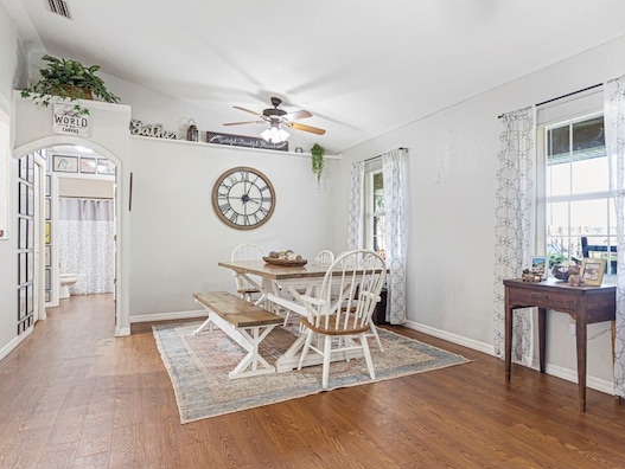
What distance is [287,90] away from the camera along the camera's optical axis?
4.62 m

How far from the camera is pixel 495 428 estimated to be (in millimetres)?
2186

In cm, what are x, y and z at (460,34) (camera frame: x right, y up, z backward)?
(115, 154, -298)

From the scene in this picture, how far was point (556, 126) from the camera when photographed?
10.2ft

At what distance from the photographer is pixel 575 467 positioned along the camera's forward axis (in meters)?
1.79

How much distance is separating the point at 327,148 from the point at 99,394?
474 cm

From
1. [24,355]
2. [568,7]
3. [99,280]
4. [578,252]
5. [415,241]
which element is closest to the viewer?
[568,7]

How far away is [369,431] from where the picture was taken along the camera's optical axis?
2178 mm

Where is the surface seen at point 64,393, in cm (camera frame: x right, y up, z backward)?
(-170, -110, -280)

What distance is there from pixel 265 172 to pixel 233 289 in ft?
5.95

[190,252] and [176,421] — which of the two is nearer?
[176,421]

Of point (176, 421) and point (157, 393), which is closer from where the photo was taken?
point (176, 421)

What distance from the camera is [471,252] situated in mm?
3805

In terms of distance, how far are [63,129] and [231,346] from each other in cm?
289

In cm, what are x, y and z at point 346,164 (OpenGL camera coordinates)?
(55, 111, -617)

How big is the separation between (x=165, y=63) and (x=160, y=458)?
4.13 m

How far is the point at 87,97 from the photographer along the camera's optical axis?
440 cm

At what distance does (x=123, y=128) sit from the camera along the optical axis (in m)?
4.55

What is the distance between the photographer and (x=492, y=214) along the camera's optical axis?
356cm

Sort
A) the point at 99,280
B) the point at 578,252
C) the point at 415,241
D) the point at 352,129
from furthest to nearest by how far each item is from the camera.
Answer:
the point at 99,280, the point at 352,129, the point at 415,241, the point at 578,252

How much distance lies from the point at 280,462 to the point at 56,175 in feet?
21.2

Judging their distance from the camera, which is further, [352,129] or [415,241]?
[352,129]

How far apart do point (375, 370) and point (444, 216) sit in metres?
1.87
